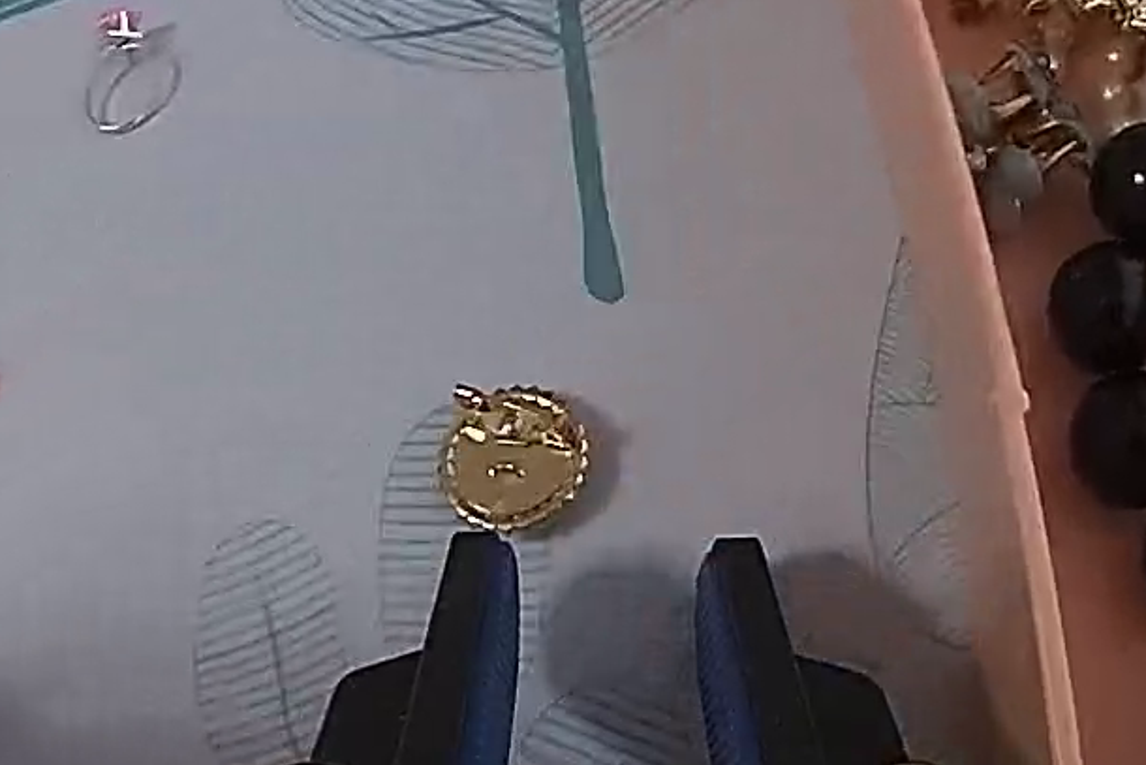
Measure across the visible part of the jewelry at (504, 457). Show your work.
Actual size ≈ 1.9 cm
Opposite edges: (446, 443), (587, 477)
Apparent size = √((587 − 446)² + (477 − 443)²) = 145 px
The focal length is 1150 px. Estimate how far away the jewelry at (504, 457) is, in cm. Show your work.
Depth = focal length × actual size / apparent size = 1150 × 1.9 / 145 = 15.1 cm
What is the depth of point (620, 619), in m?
0.136
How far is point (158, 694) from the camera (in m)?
0.144
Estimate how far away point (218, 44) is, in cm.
19.3
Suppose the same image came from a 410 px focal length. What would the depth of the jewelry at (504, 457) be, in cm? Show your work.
Depth = focal length × actual size / apparent size = 410 × 1.9 / 145 = 5.4 cm
